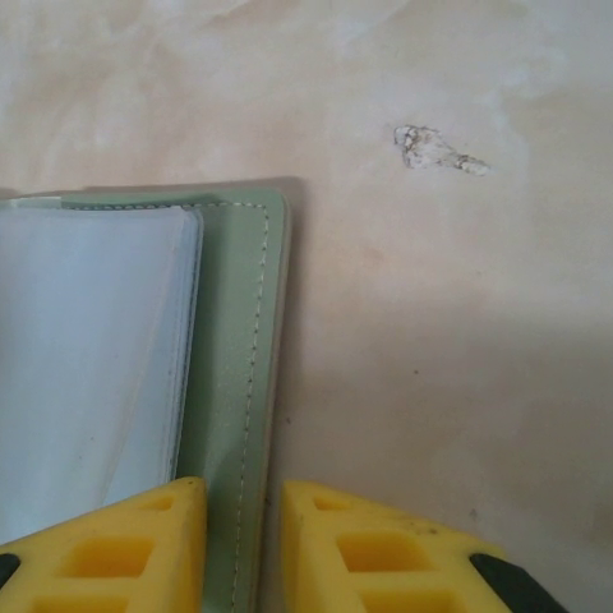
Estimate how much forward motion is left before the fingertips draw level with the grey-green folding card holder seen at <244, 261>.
2.0 cm
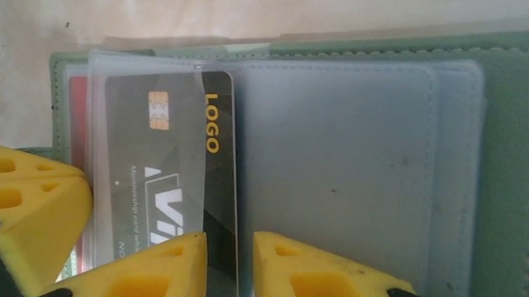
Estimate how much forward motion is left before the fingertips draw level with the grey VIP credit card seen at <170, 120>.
2.6 cm
